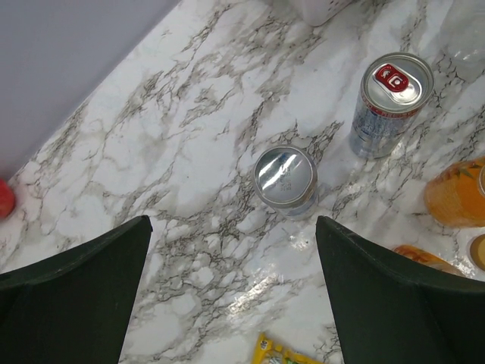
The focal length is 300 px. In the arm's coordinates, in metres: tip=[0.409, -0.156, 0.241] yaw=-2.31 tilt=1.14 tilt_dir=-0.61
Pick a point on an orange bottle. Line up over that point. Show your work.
Orange bottle: pixel (455, 193)
Going straight down, the gripper lands at: (287, 245)
Error right in the picture ≈ 0.156 m
Error up in the picture ≈ 0.038 m
Picture right, in the arm's axes = (cos(yaw), sin(yaw)) = (cos(-2.31), sin(-2.31)) = (-0.674, -0.739)
Picture up, in the arm's axes = (-sin(yaw), cos(yaw)) = (0.739, -0.674)
Move = error right × picture right + error up × picture up = 0.156 × (-0.674, -0.739) + 0.038 × (0.739, -0.674) = (-0.077, -0.141) m
Goal = tip + move = (0.409, -0.156) + (-0.077, -0.141) = (0.332, -0.297) m
Length of the move = √((-0.077)² + (-0.141)²) = 0.161 m
Lined up before the move (within 0.02 m)? 0.161 ≥ 0.02, so no
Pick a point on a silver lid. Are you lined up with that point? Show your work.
Silver lid: pixel (285, 171)
Going straight down, the gripper lands at: (287, 245)
Error right in the picture ≈ 0.018 m
Error up in the picture ≈ 0.050 m
Picture right, in the arm's axes = (cos(yaw), sin(yaw)) = (cos(-2.31), sin(-2.31)) = (-0.674, -0.739)
Picture up, in the arm's axes = (-sin(yaw), cos(yaw)) = (0.739, -0.674)
Move = error right × picture right + error up × picture up = 0.018 × (-0.674, -0.739) + 0.050 × (0.739, -0.674) = (0.025, -0.047) m
Goal = tip + move = (0.409, -0.156) + (0.025, -0.047) = (0.434, -0.203) m
Length of the move = √(0.025² + (-0.047)²) = 0.053 m
Lined up (within 0.02 m)? 0.053 ≥ 0.02, so no
